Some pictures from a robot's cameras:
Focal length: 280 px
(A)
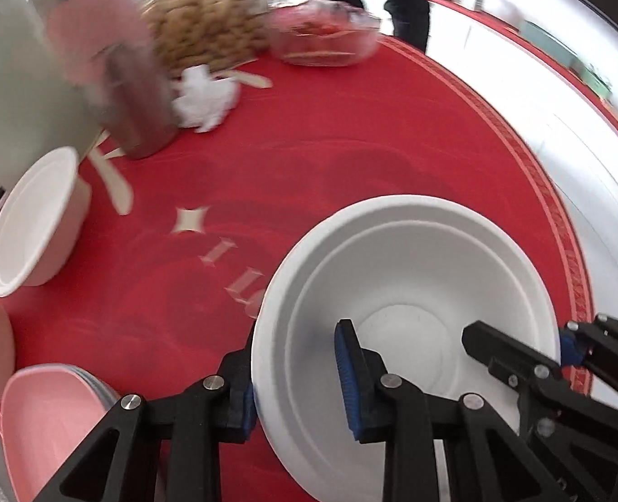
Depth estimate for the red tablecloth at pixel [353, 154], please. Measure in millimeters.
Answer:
178 mm
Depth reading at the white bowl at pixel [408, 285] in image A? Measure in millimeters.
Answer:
124 mm
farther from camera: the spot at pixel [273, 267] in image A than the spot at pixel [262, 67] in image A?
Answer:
nope
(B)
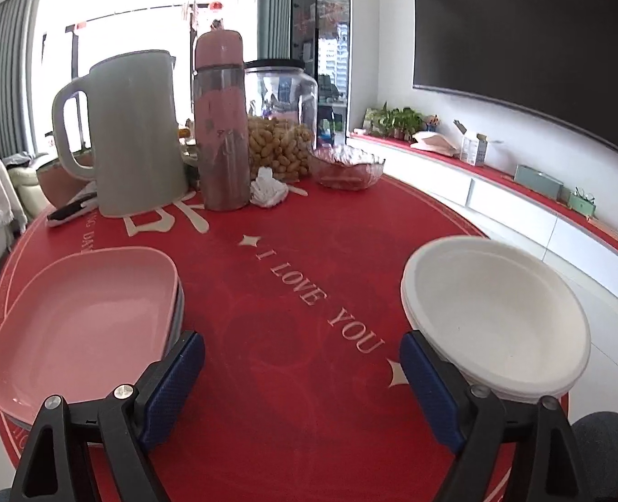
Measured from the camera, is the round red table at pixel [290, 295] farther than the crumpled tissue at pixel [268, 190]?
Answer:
nope
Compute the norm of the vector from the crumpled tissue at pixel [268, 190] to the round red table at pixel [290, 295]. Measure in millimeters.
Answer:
183 mm
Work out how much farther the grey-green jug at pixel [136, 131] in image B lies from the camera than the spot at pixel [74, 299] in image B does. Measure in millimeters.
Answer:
150 mm
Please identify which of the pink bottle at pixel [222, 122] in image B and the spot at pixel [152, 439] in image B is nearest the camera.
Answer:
the spot at pixel [152, 439] in image B
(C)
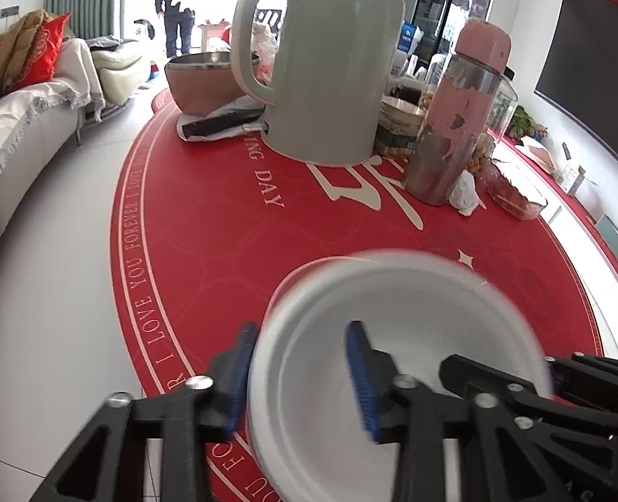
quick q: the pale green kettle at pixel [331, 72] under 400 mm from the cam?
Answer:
yep
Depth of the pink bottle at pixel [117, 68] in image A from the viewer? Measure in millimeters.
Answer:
125 mm
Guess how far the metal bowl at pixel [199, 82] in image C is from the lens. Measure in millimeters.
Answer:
318 mm
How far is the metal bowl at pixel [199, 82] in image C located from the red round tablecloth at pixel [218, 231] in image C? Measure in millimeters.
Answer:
253 mm
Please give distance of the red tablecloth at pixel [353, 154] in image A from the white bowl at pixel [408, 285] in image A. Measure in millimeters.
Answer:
98 mm
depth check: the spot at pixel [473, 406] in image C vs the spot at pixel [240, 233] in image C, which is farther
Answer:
the spot at pixel [240, 233] in image C
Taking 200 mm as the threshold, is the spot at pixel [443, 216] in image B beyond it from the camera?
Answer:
yep
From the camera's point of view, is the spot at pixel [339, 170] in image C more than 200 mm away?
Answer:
yep
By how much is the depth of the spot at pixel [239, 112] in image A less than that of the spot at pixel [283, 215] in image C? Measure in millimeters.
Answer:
46 mm
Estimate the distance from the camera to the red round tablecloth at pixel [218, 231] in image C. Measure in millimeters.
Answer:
225 mm
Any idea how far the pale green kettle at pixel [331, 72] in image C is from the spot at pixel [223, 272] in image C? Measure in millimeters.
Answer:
238 mm
